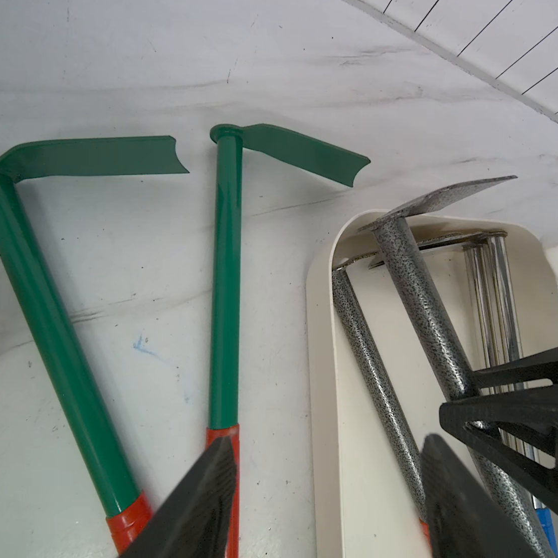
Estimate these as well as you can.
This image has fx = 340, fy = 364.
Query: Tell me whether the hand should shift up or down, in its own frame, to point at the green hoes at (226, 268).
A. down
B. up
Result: A
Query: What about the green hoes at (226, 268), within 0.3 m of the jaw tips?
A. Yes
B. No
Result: A
